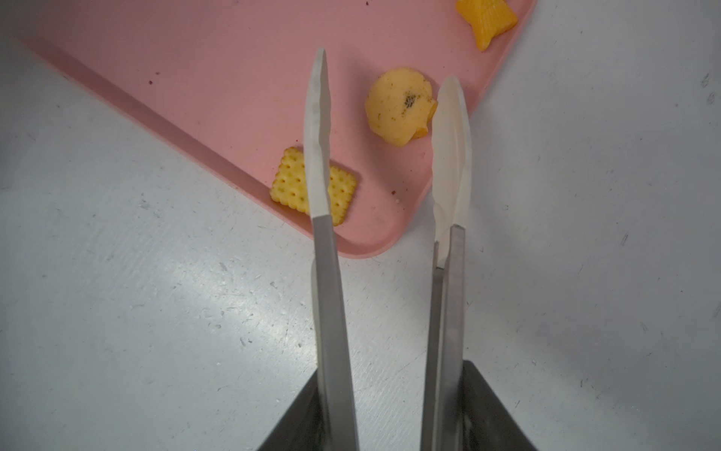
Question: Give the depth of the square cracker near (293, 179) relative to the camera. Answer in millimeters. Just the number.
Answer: 153

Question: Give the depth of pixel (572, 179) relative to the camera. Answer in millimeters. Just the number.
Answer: 186

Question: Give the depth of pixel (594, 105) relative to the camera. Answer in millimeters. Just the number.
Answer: 186

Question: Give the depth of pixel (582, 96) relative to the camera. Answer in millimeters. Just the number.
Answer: 185

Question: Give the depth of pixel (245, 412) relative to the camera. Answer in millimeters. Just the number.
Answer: 167

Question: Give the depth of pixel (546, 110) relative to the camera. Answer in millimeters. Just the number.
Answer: 182

